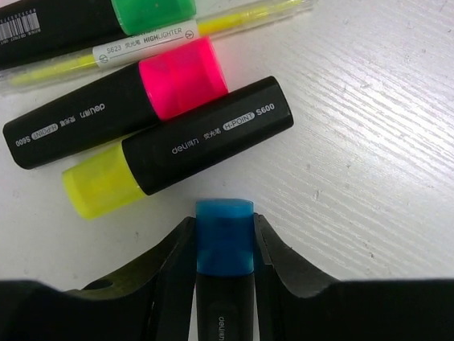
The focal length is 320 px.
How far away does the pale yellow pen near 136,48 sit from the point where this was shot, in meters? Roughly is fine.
0.14

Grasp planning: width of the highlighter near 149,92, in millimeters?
26

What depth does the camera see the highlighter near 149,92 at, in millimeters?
132

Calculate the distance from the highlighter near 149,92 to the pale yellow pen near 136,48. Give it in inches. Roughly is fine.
1

